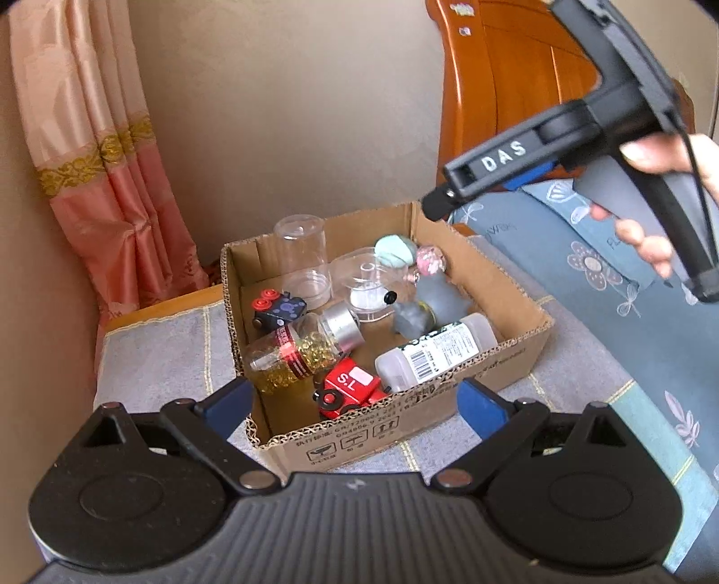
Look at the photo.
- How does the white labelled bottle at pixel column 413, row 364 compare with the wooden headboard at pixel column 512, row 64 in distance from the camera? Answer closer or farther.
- Closer.
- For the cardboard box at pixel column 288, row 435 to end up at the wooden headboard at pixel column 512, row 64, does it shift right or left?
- Right.
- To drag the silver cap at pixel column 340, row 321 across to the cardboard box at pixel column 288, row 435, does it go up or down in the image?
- Down.
